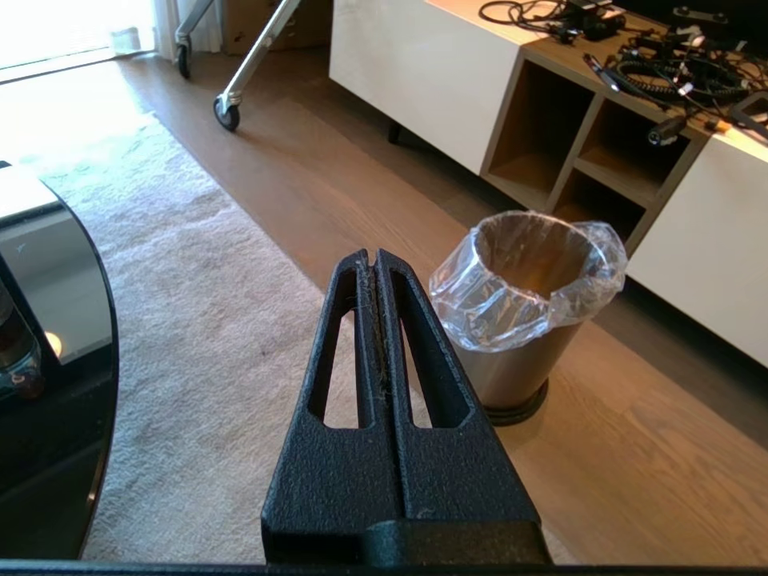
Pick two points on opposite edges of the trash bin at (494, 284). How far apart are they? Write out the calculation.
Physical span ≈ 21.4 cm
Opposite edges: (451, 254), (571, 338)
Apparent span = sqrt((571 - 451)^2 + (338 - 254)^2) = 146 px
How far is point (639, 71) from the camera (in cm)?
91.5
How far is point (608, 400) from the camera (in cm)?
95.4
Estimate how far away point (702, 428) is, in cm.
92.5
